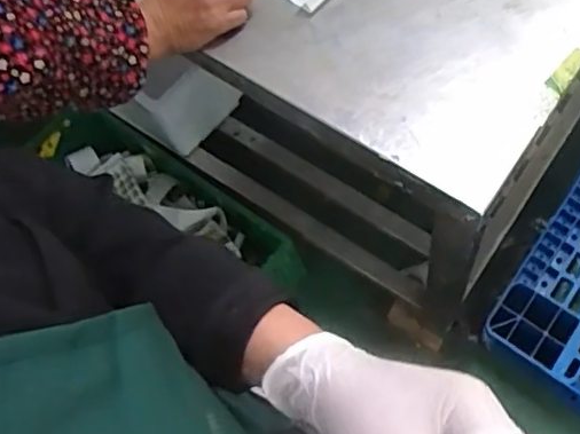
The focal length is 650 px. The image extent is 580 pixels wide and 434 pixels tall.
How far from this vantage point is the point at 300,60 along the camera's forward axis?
0.688 m

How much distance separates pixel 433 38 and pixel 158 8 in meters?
0.289

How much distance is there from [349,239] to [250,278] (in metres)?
0.956

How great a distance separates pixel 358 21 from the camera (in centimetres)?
68.6

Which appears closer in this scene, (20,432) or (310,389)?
(20,432)

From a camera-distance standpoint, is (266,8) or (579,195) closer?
(266,8)

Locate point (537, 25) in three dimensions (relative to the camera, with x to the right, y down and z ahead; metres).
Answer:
(0.260, -0.203, 0.641)

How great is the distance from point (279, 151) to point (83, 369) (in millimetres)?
1133

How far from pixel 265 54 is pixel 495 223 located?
65.7cm

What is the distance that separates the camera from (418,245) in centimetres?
124.1

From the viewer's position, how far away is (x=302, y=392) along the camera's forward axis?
12.97 inches

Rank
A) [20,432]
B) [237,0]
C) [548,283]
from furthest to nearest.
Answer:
[548,283]
[237,0]
[20,432]

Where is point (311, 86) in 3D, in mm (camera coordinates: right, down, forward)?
(24, -138, 672)

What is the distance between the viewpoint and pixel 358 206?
1.279m

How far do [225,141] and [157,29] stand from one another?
2.334 feet

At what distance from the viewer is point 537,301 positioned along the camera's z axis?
47.55 inches

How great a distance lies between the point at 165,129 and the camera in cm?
134.0

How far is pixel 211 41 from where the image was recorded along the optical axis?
2.368 ft

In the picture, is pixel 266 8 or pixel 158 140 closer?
pixel 266 8

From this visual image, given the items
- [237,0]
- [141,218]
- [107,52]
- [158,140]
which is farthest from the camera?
[158,140]

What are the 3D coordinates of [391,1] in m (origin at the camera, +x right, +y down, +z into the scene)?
(0.111, -0.235, 0.682)

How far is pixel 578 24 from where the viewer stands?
2.049ft

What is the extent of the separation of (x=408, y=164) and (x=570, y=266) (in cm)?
76.0
